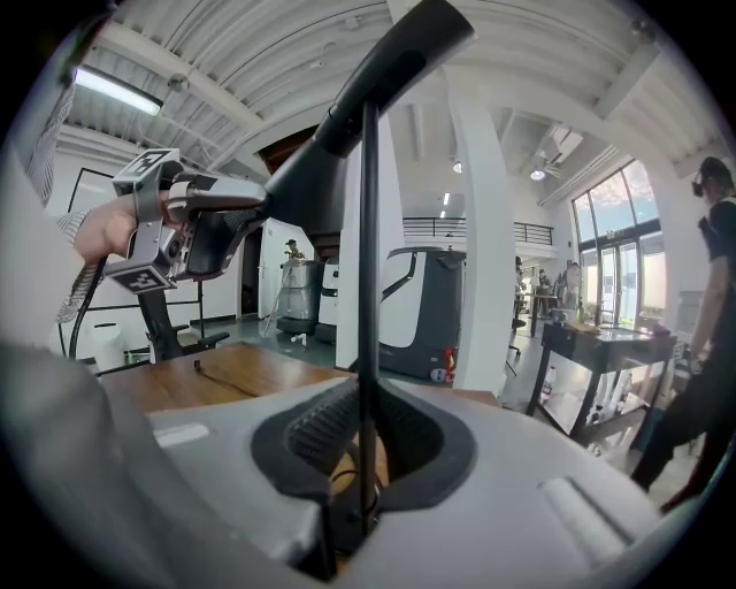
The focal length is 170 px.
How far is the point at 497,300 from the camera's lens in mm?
741

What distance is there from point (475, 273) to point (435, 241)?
6.119m

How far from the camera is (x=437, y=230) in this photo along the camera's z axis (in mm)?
6532

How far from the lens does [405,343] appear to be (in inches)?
52.79

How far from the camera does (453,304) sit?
4.003ft

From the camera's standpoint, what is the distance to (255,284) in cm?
352.2

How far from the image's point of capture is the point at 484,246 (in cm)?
75.1

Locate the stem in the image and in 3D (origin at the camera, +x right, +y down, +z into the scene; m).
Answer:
(369, 288), at (0.000, -0.004, 0.099)

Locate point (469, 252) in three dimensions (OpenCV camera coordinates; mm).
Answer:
(570, -237, 889)

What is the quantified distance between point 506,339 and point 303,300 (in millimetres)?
2337

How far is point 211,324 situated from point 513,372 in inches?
167.88

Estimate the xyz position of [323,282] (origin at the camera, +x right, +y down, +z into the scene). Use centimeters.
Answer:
(-57.7, -15.2, 216.1)

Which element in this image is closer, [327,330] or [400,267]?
[400,267]

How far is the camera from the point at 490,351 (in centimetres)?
75.7

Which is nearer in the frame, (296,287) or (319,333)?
(319,333)

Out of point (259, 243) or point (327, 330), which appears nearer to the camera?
point (327, 330)

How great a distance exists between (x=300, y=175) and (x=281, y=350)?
1.989 m

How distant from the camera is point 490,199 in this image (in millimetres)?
725
